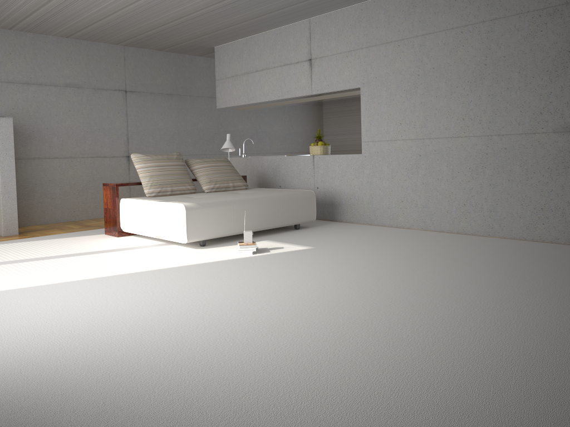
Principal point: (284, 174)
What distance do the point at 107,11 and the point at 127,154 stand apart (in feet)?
9.73

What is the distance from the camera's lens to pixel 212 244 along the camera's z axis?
19.0 ft

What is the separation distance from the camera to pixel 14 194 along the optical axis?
6993 mm

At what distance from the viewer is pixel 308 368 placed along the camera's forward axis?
7.75ft

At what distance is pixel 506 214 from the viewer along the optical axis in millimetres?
5615

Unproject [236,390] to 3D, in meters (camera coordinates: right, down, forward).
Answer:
(-0.21, 0.95, 2.16)

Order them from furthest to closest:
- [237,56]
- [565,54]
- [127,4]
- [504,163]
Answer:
[237,56]
[127,4]
[504,163]
[565,54]

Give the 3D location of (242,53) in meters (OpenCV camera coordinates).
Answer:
(-0.77, -2.17, 8.86)

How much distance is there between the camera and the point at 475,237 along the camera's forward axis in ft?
18.8

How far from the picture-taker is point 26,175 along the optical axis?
797 cm

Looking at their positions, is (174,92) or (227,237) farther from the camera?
(174,92)

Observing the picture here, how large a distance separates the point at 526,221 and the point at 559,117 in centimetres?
117

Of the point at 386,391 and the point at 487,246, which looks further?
the point at 487,246

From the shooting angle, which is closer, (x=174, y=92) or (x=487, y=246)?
(x=487, y=246)

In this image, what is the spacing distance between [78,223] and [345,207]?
4380 millimetres

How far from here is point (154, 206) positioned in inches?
231

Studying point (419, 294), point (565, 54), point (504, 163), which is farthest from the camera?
point (504, 163)

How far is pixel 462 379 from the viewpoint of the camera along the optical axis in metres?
2.20

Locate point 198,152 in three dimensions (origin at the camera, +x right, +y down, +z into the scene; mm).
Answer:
(-1807, -451, 10271)

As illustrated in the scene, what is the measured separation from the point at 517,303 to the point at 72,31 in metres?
7.59

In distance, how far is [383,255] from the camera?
4.90m

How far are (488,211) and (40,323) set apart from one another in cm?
476

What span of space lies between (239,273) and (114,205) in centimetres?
296
